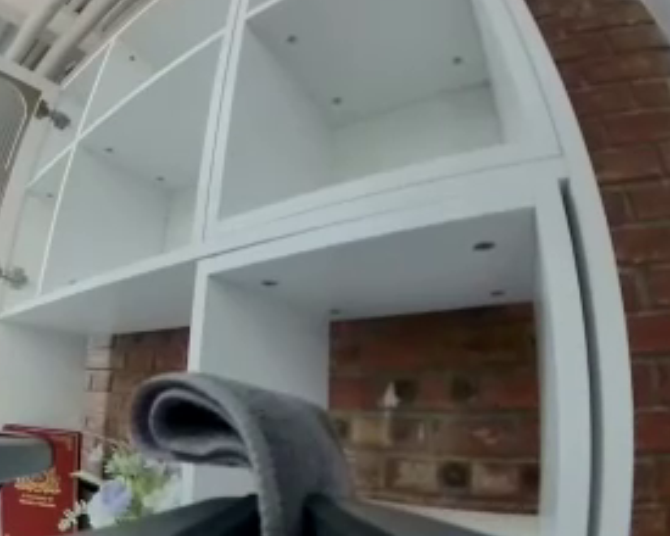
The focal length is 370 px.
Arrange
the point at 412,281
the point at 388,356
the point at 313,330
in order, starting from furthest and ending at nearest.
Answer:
the point at 388,356 > the point at 313,330 > the point at 412,281

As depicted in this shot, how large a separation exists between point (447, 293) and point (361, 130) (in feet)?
1.130

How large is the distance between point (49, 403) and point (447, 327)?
0.881m

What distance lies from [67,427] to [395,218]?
0.932m

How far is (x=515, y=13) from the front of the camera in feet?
0.814

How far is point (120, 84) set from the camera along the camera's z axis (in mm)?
703

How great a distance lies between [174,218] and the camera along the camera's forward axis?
2.483 ft

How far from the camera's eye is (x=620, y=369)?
0.525 ft

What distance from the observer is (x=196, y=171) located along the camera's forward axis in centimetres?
72.0

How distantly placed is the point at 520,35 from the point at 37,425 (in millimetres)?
1054

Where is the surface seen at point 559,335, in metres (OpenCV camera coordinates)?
(0.116, 0.032, 0.175)

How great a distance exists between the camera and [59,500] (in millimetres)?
538

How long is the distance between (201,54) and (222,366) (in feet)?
1.406

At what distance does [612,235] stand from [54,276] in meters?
0.853

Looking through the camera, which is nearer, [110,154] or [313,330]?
[313,330]

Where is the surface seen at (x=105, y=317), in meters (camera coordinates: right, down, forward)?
(-0.414, 0.084, 0.582)

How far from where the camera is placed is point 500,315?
480 mm

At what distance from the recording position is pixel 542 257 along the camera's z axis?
20.5 cm

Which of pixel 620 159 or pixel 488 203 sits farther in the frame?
pixel 620 159

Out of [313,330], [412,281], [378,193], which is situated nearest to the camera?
[378,193]

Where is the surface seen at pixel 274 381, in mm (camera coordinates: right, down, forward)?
(-63, 118, 366)

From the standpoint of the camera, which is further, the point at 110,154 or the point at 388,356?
the point at 110,154

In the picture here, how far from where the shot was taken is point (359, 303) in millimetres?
401
